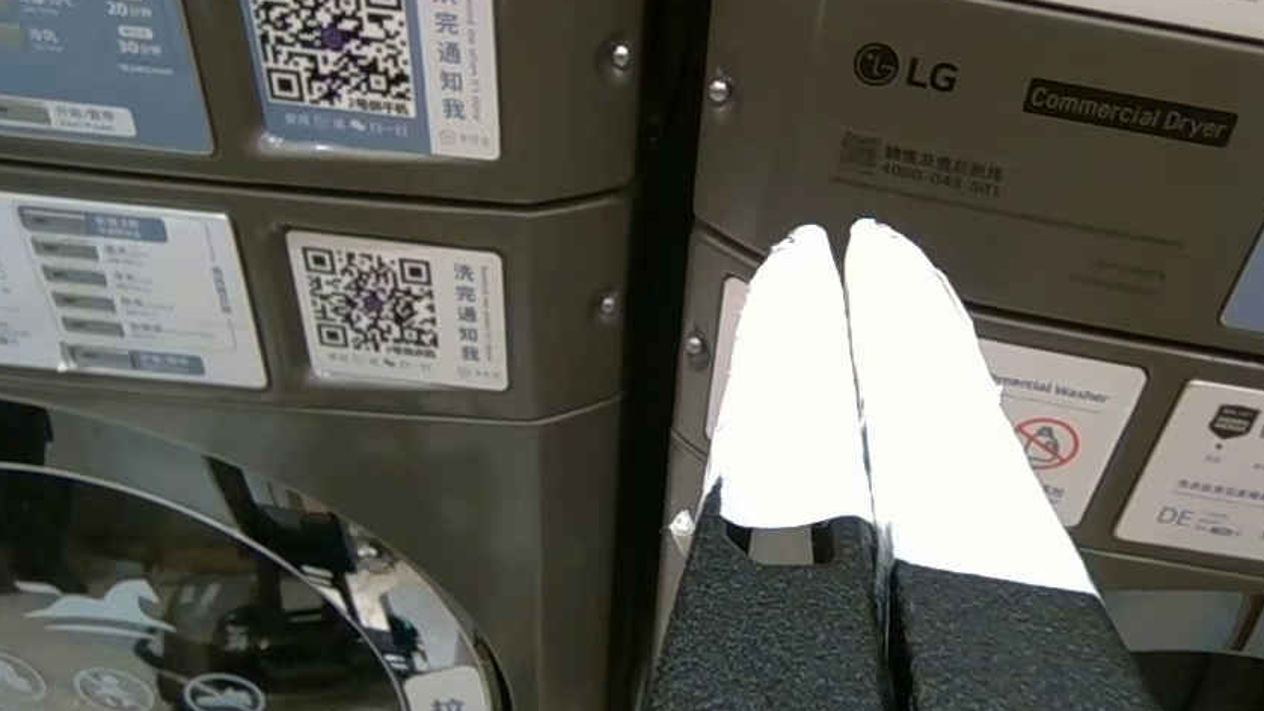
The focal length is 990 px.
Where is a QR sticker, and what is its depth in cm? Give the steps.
Position in the image: (329, 9)
Edges: (253, 28), (412, 46)
Size in the image = sqrt((412 - 253)^2 + (46 - 28)^2) = 160 px
Actual size: about 6.3 cm
Depth = focal length * actual size / size in the image = 990 * 6.3 / 160 = 39.0 cm
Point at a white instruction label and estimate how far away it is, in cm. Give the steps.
Position in the image: (403, 304)
Edges: (299, 304), (503, 318)
Size in the image = sqrt((503 - 299)^2 + (318 - 304)^2) = 204 px
Actual size: about 9.8 cm
Depth = focal length * actual size / size in the image = 990 * 9.8 / 204 = 47.6 cm
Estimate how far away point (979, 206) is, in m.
0.392
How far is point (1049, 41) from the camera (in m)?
0.349
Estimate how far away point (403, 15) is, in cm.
38.6
